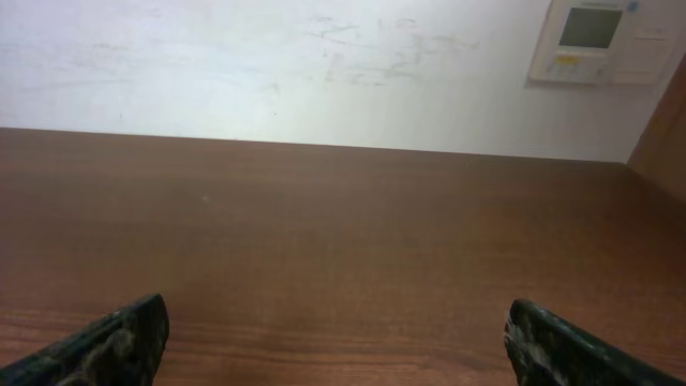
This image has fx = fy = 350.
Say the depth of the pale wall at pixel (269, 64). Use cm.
55.9
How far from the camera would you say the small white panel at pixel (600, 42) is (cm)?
54.2
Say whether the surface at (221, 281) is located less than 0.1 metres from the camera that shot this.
No
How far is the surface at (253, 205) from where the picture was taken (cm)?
44.7
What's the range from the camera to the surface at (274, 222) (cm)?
41.8
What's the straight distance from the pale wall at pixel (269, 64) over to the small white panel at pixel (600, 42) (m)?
0.525
